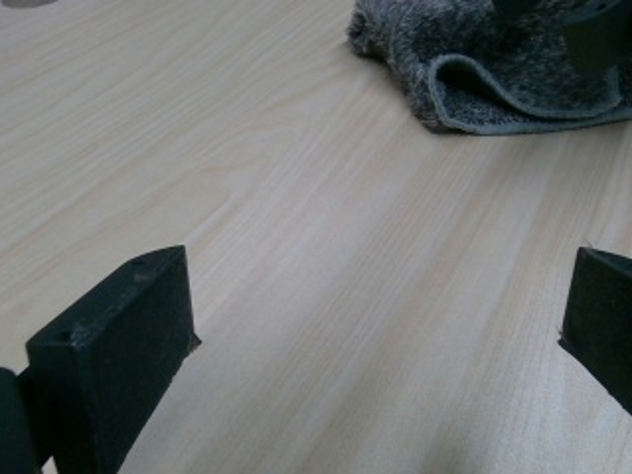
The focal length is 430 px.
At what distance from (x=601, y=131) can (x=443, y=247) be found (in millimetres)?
123

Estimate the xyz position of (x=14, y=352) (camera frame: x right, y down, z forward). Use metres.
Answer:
(-0.107, 0.041, 0.157)

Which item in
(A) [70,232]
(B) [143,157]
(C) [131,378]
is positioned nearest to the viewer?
(C) [131,378]

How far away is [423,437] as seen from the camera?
13.0 centimetres

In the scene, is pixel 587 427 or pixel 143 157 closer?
pixel 587 427

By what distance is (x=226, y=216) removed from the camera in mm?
194

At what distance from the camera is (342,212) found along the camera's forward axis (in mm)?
191

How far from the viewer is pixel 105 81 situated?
270mm

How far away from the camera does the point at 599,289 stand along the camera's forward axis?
8.3 centimetres

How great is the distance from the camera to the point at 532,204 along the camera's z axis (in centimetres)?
18.8

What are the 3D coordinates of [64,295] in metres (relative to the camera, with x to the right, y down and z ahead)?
(-0.098, 0.023, 0.172)

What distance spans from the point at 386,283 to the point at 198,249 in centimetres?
7.9

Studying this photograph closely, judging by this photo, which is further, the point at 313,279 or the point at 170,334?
the point at 313,279

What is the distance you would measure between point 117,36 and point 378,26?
0.186 meters

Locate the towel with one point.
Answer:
(524, 68)

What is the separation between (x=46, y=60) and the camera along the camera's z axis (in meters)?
0.290

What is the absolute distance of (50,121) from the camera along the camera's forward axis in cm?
24.5

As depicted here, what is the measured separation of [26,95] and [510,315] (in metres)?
0.291
